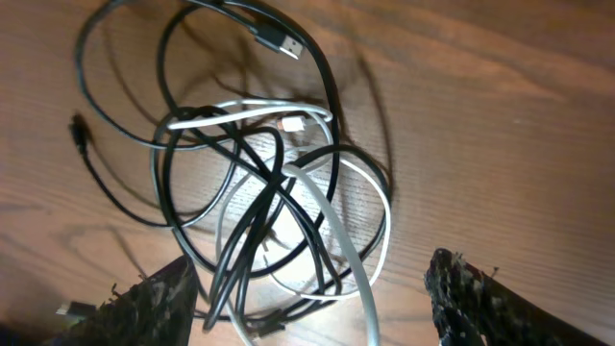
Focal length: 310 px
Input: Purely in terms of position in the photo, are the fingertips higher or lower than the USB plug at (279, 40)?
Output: In the photo, the fingertips appear lower than the USB plug at (279, 40).
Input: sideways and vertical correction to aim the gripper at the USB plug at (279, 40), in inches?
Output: 0.7 in left and 2.5 in up, then it's aligned.
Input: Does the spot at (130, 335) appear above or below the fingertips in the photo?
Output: In the photo, the spot at (130, 335) is below the fingertips.
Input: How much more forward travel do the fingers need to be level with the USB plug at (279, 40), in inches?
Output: Something like 5.8 in.
